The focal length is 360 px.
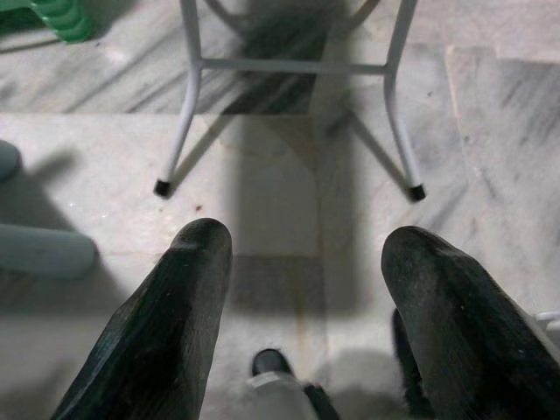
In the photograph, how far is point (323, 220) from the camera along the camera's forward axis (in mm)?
692

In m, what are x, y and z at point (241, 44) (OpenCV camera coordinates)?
(-0.092, -0.370, 0.801)

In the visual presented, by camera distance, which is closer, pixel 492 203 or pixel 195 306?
pixel 195 306

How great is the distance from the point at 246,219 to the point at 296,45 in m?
0.420

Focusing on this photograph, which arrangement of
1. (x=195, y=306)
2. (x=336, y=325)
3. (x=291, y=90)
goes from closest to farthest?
1. (x=195, y=306)
2. (x=336, y=325)
3. (x=291, y=90)

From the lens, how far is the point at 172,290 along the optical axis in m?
0.065

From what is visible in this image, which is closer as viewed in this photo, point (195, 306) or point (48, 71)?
point (195, 306)

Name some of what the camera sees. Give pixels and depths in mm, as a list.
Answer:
- marble floor (262, 201): 697 mm

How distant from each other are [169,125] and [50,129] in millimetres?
248

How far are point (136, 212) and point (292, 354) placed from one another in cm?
40.0

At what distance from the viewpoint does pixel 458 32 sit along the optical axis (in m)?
0.813

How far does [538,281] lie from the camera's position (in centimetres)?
68.3

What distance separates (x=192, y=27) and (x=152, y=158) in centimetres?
27.4

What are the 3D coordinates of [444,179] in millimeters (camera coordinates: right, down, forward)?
(328, -57, 719)

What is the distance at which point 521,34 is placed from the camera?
81.9 centimetres

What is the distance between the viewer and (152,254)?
2.202 feet

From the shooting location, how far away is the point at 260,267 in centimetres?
66.8

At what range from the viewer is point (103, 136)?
726mm
